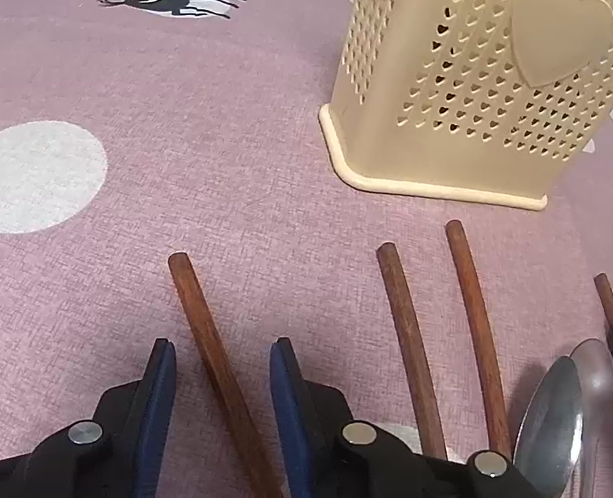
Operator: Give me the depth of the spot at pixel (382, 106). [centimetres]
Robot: The spot at pixel (382, 106) sits about 16.3 cm away.
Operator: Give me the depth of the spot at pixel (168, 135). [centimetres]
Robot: The spot at pixel (168, 135) sits about 18.6 cm away.
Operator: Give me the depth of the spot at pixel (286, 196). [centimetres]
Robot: The spot at pixel (286, 196) sits about 18.0 cm away.
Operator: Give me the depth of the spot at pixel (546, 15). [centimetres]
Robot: The spot at pixel (546, 15) sits about 12.7 cm away.
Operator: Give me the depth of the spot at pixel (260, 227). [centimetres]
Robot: The spot at pixel (260, 227) sits about 16.6 cm away.
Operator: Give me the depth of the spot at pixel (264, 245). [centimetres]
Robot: The spot at pixel (264, 245) sits about 16.1 cm away.
